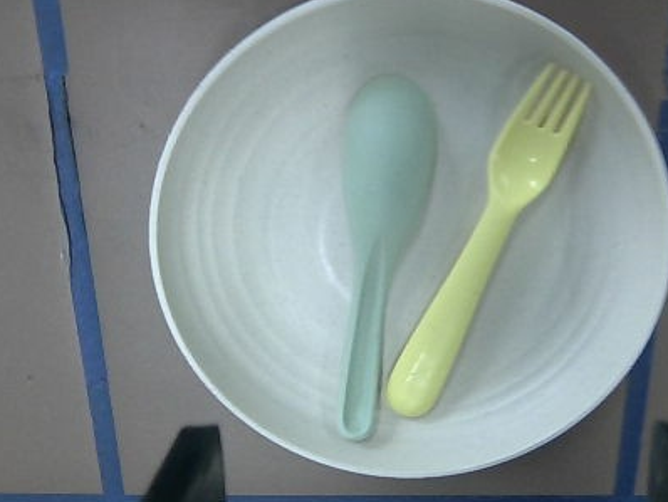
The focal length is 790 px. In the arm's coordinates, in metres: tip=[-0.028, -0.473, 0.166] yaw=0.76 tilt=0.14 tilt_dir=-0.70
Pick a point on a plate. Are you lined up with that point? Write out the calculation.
Plate: pixel (249, 224)
Spot straight below the gripper: (409, 211)
Gap right in the picture ≈ -0.064 m
Gap up in the picture ≈ -0.001 m
Picture right, in the arm's axes = (cos(yaw), sin(yaw)) = (cos(0.76), sin(0.76)) = (0.725, 0.689)
Picture up, in the arm's axes = (-sin(yaw), cos(yaw)) = (-0.689, 0.725)
Move = gap right × picture right + gap up × picture up = -0.064 × (0.725, 0.689) + (-0.001) × (-0.689, 0.725) = (-0.046, -0.045) m
Target = tip + move = (-0.028, -0.473) + (-0.046, -0.045) = (-0.074, -0.518) m
Distance to move = √((-0.046)² + (-0.045)²) = 0.064 m
Lined up (within 0.02 m)? 0.064 ≥ 0.02, so no
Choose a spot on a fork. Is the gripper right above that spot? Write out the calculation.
Fork: pixel (531, 145)
Spot straight below the gripper: (409, 211)
Gap right in the picture ≈ 0.047 m
Gap up in the picture ≈ 0.029 m
Picture right, in the arm's axes = (cos(yaw), sin(yaw)) = (cos(0.76), sin(0.76)) = (0.725, 0.689)
Picture up, in the arm's axes = (-sin(yaw), cos(yaw)) = (-0.689, 0.725)
Move = gap right × picture right + gap up × picture up = 0.047 × (0.725, 0.689) + 0.029 × (-0.689, 0.725) = (0.014, 0.053) m
Target = tip + move = (-0.028, -0.473) + (0.014, 0.053) = (-0.014, -0.420) m
Distance to move = √(0.014² + 0.053²) = 0.055 m
Lined up (within 0.02 m)? 0.055 ≥ 0.02, so no
